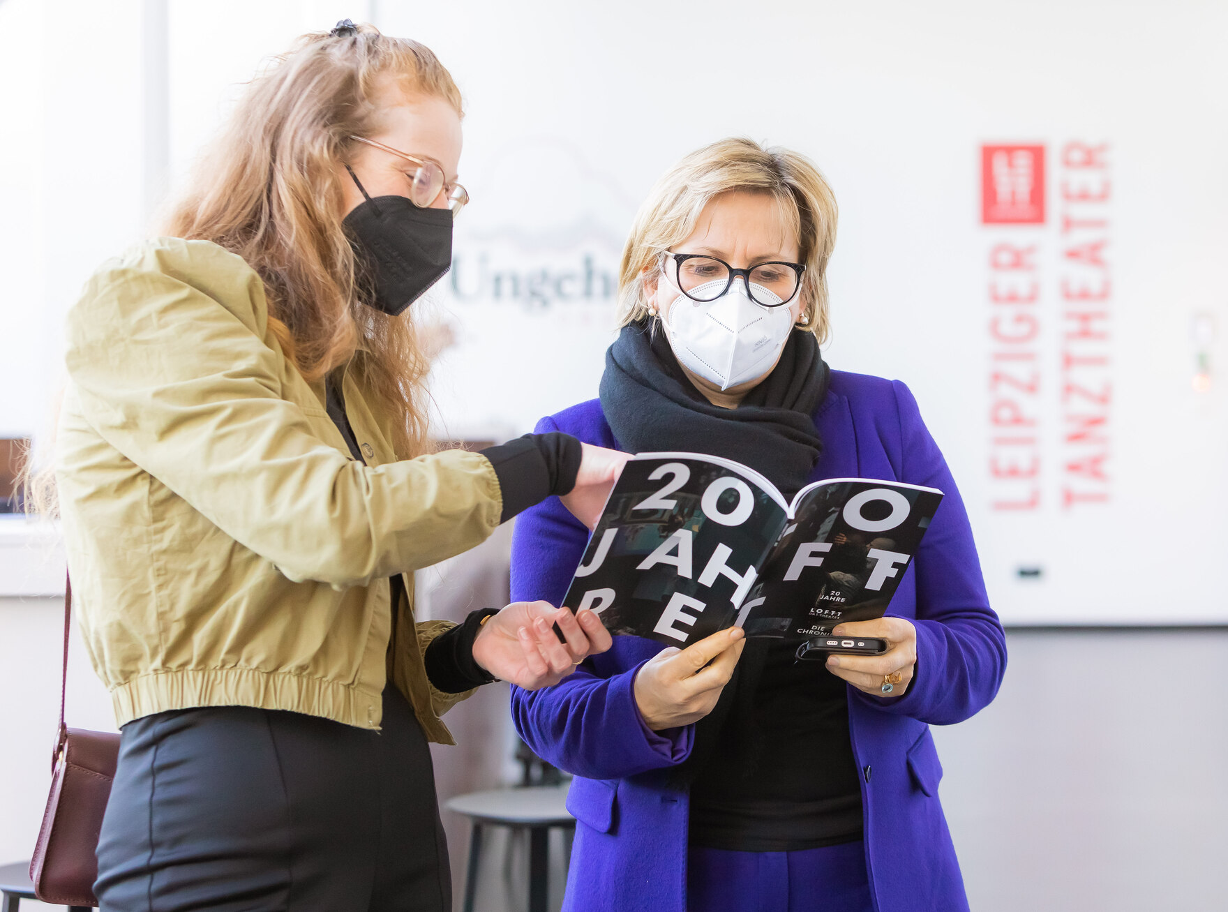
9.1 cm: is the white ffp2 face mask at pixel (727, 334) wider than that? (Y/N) Y
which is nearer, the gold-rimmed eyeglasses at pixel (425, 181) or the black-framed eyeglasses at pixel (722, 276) The gold-rimmed eyeglasses
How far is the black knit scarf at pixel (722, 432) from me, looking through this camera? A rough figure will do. 141 cm
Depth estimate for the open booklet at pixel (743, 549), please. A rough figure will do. 114 cm
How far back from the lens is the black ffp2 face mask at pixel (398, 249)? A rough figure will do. 120 cm
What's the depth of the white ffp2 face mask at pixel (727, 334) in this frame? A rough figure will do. 142 cm
